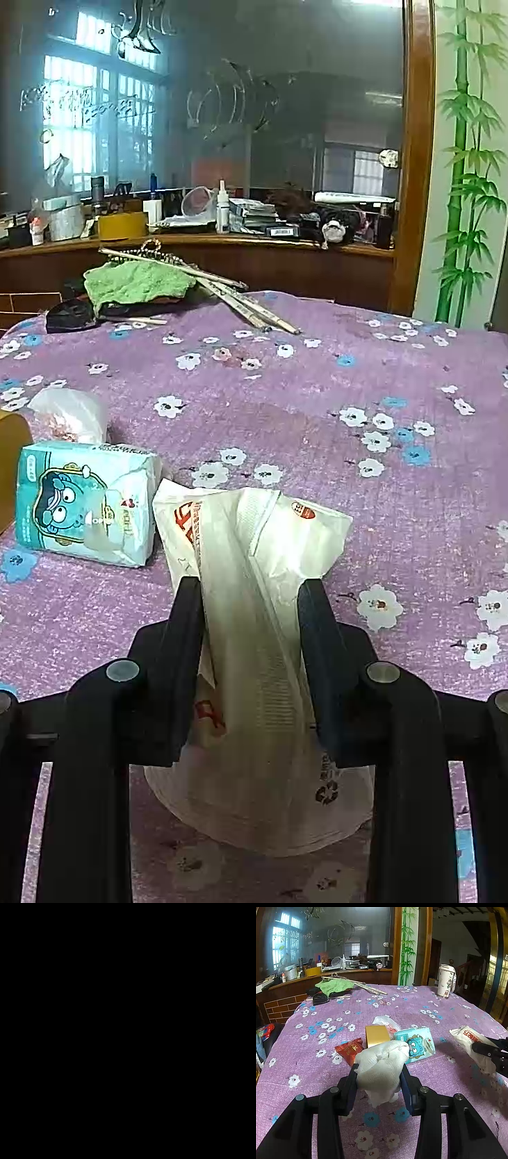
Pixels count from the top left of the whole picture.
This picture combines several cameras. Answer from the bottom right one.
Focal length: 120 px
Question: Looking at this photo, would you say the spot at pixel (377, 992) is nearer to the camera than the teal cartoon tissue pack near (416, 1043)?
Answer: Nope.

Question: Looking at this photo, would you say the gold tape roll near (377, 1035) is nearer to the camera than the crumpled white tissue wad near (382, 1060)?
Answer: Nope.

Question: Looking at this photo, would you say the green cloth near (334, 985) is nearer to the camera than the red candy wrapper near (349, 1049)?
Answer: Nope.

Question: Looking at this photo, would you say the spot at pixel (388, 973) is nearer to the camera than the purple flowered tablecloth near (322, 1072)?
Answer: Nope.

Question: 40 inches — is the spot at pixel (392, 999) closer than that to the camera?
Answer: Yep.

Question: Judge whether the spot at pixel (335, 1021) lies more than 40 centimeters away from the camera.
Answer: Nope.

